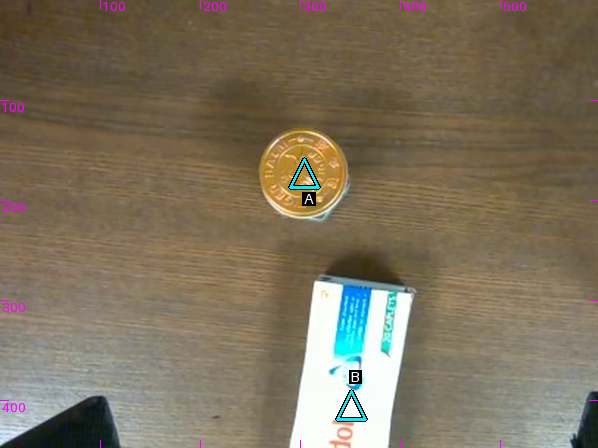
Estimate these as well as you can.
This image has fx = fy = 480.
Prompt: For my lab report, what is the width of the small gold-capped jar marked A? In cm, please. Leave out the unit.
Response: 4.0

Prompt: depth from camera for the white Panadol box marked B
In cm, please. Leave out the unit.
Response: 23.1

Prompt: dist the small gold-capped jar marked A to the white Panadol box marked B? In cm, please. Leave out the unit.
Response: 11.3

